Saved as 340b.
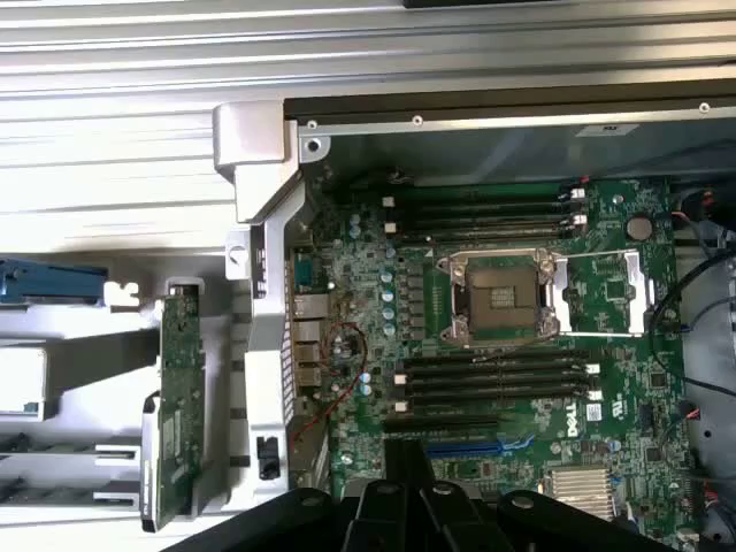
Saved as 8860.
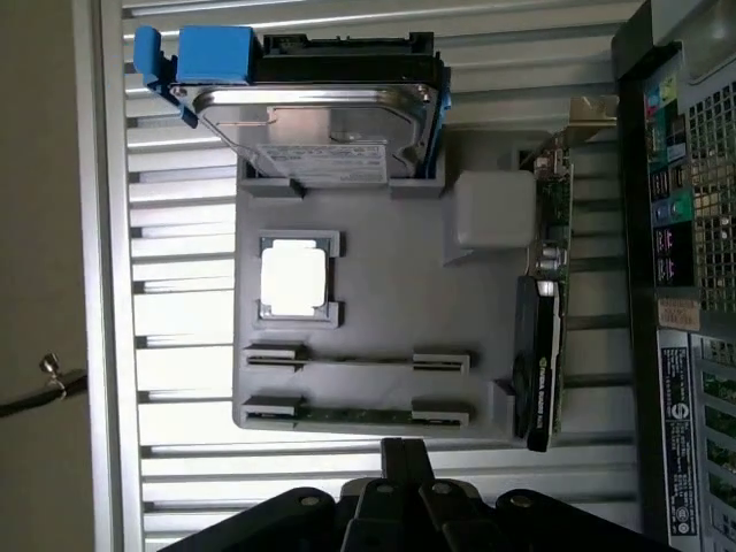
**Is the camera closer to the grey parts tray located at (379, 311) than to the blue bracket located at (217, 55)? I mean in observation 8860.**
No.

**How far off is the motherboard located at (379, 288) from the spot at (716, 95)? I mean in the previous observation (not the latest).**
~23.7 centimetres

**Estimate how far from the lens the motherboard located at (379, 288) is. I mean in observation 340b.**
Approximately 36.4 centimetres.

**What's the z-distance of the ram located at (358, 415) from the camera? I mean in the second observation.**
Maybe 29.7 centimetres.

